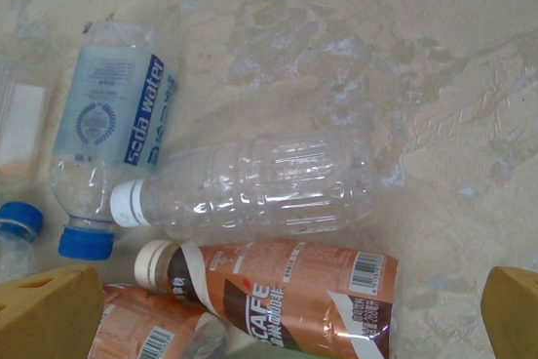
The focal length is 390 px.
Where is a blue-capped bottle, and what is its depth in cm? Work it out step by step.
Position in the image: (110, 134)
Endpoints: (78, 257), (139, 25)
Size in pixels = √((139 - 78)² + (257 - 25)²) = 240 px
Actual size ≈ 16.0 cm
Depth = focal length × actual size / size in pixels = 390 × 16.0 / 240 = 26.0 cm
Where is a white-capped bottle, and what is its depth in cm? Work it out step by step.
Position in the image: (273, 186)
Endpoints: (237, 142), (249, 239)
Size in pixels = √((249 - 237)² + (239 - 142)²) = 98 px
Actual size ≈ 5.6 cm
Depth = focal length × actual size / size in pixels = 390 × 5.6 / 98 = 22.3 cm
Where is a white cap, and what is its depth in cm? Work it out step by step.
Position in the image: (126, 204)
Endpoints: (126, 182), (131, 226)
Size in pixels = √((131 - 126)² + (226 - 182)²) = 44 px
Actual size ≈ 2.8 cm
Depth = focal length × actual size / size in pixels = 390 × 2.8 / 44 = 24.8 cm
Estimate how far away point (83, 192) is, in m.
0.245
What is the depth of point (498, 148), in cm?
24.5
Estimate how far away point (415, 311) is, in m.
0.234
